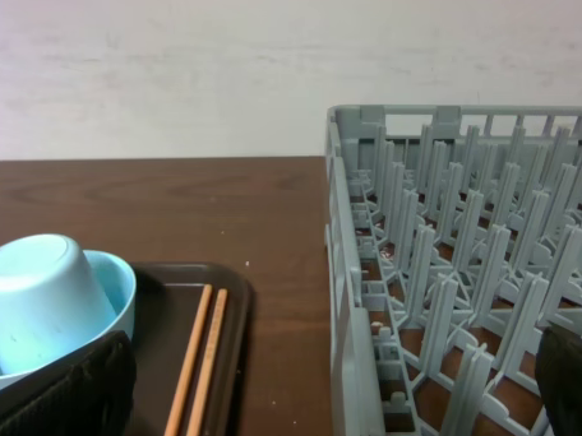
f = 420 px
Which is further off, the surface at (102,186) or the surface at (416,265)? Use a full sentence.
For the surface at (102,186) versus the surface at (416,265), the deeper object is the surface at (102,186).
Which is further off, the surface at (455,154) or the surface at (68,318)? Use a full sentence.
For the surface at (455,154) versus the surface at (68,318), the deeper object is the surface at (455,154).
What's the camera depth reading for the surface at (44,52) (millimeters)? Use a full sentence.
Along the camera's viewing axis, the surface at (44,52) is 554 mm out.
